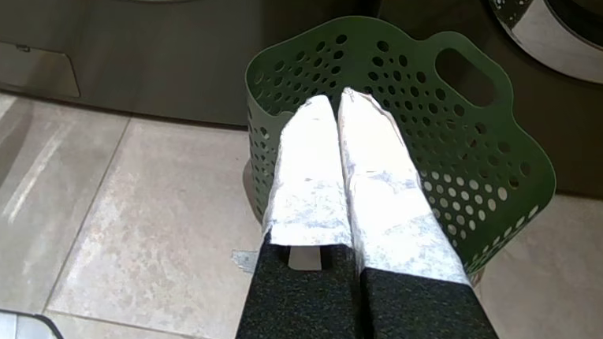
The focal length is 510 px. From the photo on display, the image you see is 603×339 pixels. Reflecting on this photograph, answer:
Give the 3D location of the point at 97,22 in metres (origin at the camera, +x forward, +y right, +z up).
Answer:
(0.800, -0.331, 0.238)

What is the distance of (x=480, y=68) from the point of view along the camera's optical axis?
652mm

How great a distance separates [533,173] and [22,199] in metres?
0.791

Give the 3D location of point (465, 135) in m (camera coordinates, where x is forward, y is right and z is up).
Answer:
(0.729, 0.234, 0.049)

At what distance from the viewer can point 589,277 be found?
909mm

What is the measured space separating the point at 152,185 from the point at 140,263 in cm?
14.9

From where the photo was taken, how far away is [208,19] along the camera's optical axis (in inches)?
30.61

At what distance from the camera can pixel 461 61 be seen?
70.1 centimetres

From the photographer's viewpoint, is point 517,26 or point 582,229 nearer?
point 517,26

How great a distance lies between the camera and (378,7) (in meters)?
0.741

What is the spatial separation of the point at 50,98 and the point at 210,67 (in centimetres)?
35.8

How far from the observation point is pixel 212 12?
76.6 cm

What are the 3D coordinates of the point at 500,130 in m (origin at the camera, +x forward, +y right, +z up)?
(0.679, 0.264, 0.053)

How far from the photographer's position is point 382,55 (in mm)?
782

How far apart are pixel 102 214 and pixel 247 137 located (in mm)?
301

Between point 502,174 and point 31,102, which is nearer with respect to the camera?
point 502,174

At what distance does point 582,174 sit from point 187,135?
73.8 cm

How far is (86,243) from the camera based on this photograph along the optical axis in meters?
0.819

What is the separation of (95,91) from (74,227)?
260 mm

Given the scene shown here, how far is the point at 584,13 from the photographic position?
0.666 m
